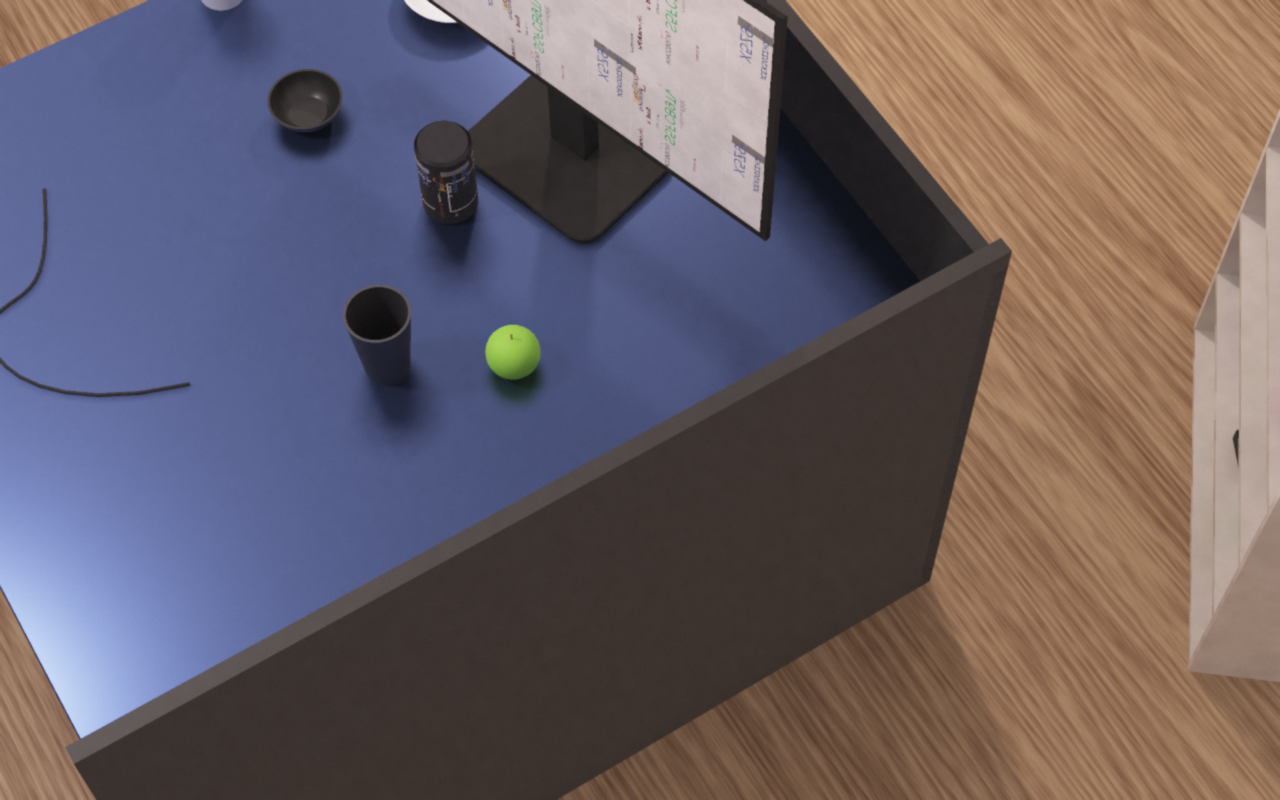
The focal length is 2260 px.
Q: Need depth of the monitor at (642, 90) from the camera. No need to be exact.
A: 2.4 m.
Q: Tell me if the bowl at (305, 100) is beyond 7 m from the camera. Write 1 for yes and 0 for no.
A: 0
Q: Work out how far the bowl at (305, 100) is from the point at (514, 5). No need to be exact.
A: 0.4 m.
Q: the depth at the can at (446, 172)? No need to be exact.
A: 2.6 m.
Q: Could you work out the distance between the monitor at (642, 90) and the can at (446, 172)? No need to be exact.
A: 0.3 m.
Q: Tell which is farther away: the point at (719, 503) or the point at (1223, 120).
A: The point at (1223, 120).
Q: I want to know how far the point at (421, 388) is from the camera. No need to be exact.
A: 2.5 m.
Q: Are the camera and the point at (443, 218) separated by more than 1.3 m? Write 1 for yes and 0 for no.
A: 1
